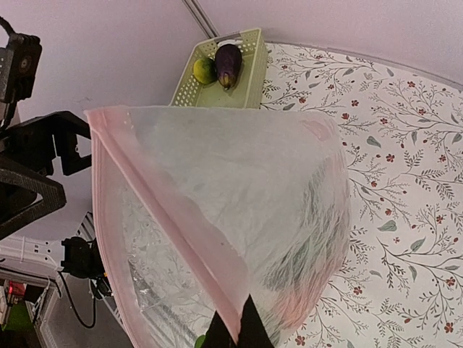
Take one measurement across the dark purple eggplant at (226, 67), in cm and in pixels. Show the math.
Real size: about 6.4 cm
Edges: (215, 67), (240, 67)
Apparent size = 240 - 215 = 25 px
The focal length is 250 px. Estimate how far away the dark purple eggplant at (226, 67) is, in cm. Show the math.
Depth = focal length * real size / apparent size = 250 * 6.4 / 25 = 64.0 cm
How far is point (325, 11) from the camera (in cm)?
46.3
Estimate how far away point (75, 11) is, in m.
0.43
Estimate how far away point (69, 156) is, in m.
0.22
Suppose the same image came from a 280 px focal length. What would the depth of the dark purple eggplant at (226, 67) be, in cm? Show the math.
Depth = focal length * real size / apparent size = 280 * 6.4 / 25 = 71.7 cm
